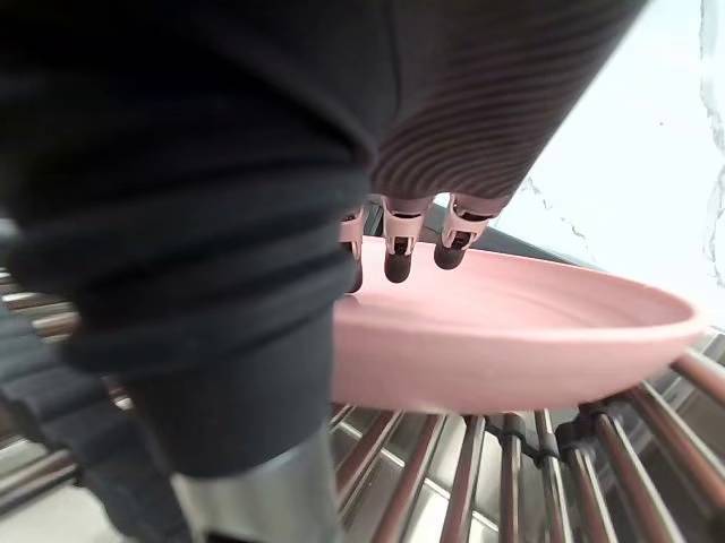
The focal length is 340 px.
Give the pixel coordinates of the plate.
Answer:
(534, 329)

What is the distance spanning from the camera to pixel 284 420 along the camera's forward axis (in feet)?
0.185

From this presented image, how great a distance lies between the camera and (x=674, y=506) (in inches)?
4.32

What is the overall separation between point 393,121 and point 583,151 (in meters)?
0.352

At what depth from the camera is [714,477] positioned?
0.213 ft

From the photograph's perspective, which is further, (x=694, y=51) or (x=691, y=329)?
(x=694, y=51)

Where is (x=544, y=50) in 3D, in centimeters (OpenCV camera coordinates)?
(2.9, -3.6, 5.2)

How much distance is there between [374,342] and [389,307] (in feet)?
0.398

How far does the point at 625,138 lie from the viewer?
313 mm

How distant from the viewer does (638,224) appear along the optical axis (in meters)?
0.324

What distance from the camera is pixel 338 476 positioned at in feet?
0.454

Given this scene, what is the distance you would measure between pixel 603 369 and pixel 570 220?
1.085 feet

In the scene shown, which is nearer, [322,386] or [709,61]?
[322,386]

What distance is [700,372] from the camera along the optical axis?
0.100m

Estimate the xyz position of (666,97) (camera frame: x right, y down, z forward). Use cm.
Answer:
(27.6, -16.6, 29.5)

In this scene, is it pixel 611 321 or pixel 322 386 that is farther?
pixel 611 321

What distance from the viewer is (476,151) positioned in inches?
3.14

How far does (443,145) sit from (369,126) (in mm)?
29
